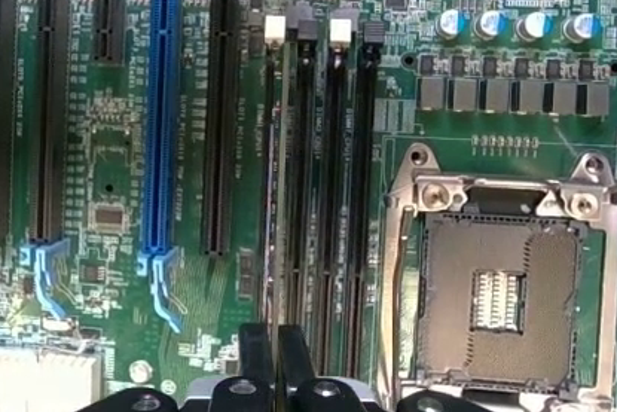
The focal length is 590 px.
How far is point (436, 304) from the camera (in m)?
0.198
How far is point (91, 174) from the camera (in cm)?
21.2
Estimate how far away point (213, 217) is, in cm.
20.2
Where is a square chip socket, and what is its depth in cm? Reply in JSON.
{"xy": [494, 295], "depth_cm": 19.6}
